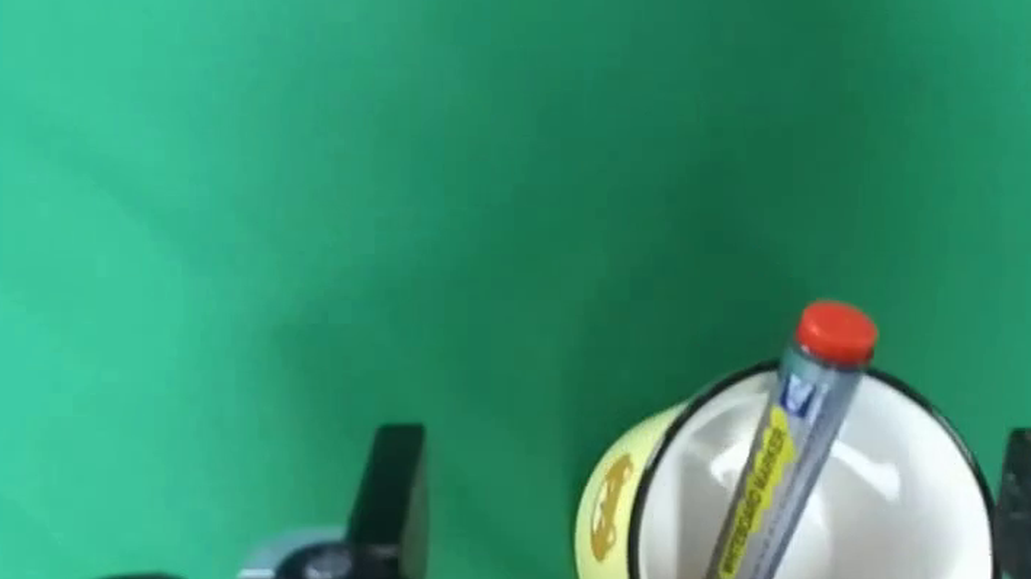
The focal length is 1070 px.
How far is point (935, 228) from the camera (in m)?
0.368
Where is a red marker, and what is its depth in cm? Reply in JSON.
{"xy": [771, 488], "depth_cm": 25.7}
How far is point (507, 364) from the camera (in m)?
0.336
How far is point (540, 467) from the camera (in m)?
0.333
